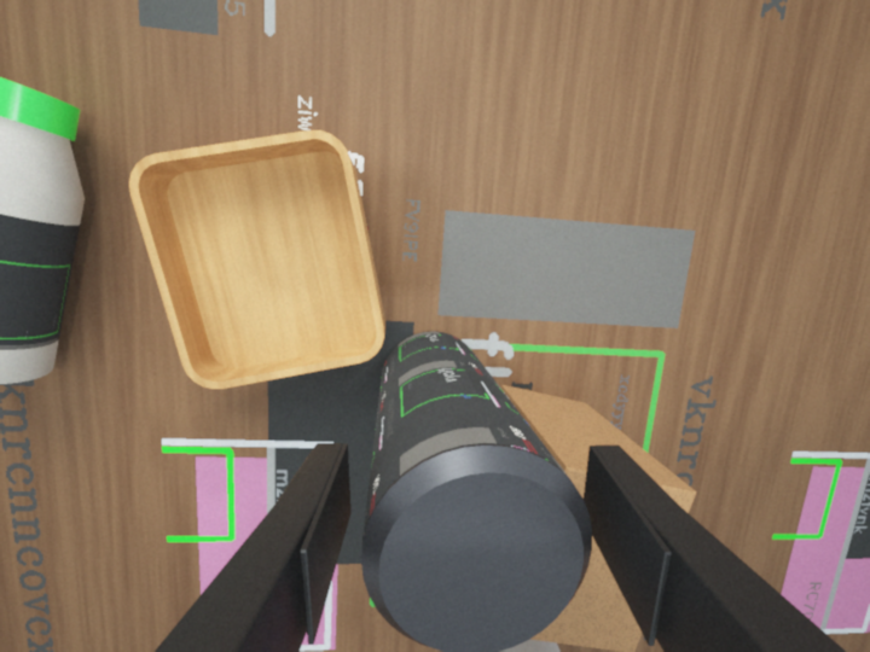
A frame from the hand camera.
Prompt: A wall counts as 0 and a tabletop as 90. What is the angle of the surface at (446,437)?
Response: 0°

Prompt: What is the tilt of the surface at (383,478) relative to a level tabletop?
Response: 90°

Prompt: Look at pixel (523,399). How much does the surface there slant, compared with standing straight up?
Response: 0°

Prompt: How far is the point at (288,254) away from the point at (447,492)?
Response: 0.152 metres

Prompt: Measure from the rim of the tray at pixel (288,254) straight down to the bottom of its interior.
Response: 0.022 metres

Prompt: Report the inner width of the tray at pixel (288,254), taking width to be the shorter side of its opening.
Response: 0.084 metres

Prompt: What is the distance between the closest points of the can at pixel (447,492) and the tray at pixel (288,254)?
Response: 0.008 metres

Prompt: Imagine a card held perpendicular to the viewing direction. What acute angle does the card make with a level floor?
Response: 12°

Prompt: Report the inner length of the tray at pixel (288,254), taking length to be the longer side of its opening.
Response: 0.095 metres

